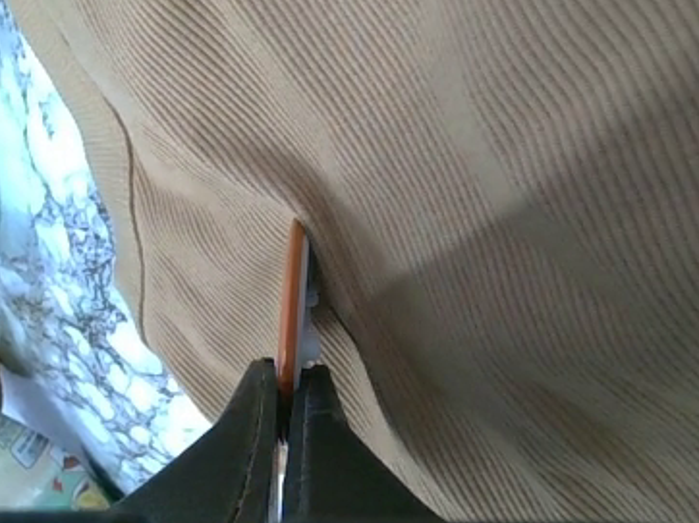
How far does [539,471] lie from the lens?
0.133 meters

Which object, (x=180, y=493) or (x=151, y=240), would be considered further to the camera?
(x=151, y=240)

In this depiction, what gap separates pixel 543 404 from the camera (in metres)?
0.123

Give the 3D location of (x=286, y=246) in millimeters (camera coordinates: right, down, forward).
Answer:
(-13, -3, 153)

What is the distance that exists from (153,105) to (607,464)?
0.107 metres

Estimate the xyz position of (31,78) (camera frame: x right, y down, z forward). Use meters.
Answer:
(-0.089, -0.051, 0.209)

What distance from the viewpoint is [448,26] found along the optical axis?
99 mm

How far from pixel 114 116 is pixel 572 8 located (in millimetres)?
124

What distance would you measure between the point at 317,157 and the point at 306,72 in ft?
0.049

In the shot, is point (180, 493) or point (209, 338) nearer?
point (180, 493)

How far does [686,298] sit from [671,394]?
17 mm

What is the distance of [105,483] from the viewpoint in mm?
444

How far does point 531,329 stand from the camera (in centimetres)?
11.6

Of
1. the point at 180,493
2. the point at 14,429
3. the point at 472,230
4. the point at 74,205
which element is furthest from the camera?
the point at 14,429

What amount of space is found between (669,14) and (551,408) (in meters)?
0.065

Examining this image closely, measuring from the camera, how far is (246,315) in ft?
0.581

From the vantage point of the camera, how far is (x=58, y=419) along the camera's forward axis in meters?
0.432

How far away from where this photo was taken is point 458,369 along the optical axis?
0.435 feet

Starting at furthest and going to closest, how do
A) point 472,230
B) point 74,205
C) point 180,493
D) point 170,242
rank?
1. point 74,205
2. point 170,242
3. point 472,230
4. point 180,493

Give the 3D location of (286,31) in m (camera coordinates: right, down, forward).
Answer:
(-0.010, -0.036, 0.119)

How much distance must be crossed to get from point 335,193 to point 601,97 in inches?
2.08

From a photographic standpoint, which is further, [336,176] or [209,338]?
[209,338]

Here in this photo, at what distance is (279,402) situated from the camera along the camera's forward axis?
121mm
